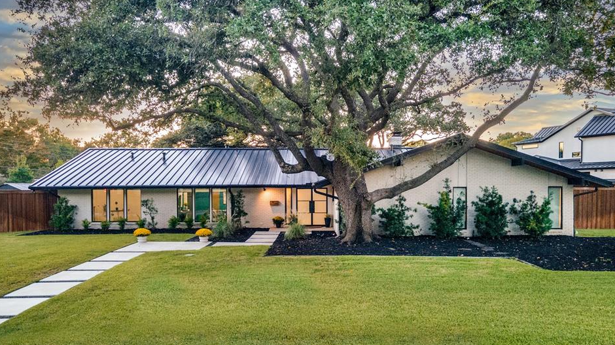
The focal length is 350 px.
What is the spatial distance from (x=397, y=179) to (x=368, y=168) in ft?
4.87

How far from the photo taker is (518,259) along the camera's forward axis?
8803 millimetres

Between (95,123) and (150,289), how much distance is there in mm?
6606

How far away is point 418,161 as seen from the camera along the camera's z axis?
12725 mm

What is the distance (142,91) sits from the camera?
847 centimetres

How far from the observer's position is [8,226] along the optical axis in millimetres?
15146

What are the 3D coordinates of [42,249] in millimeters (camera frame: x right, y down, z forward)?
(-8223, 2404, 10623)

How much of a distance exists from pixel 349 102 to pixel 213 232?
7195 millimetres

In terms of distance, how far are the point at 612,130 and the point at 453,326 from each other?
23.9m

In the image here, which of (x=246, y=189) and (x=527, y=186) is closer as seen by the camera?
(x=527, y=186)

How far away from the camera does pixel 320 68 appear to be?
8183 mm

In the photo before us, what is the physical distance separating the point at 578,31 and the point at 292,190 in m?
11.4

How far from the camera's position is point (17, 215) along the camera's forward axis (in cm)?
1535

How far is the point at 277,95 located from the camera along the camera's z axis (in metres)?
17.0

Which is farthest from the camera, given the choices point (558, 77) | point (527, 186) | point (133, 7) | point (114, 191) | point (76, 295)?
point (114, 191)

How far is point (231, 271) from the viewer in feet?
25.3

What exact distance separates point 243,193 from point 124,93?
8.41 m

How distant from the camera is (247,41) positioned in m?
7.63

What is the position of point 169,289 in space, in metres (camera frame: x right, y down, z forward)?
(-2.55, 2.15, 6.36)

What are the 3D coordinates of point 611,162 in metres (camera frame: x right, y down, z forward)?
(17.97, -0.60, 21.04)

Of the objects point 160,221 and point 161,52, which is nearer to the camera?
point 161,52

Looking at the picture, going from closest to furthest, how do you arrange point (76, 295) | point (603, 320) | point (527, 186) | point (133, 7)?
point (603, 320) → point (76, 295) → point (133, 7) → point (527, 186)

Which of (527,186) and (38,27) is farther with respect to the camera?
(527,186)
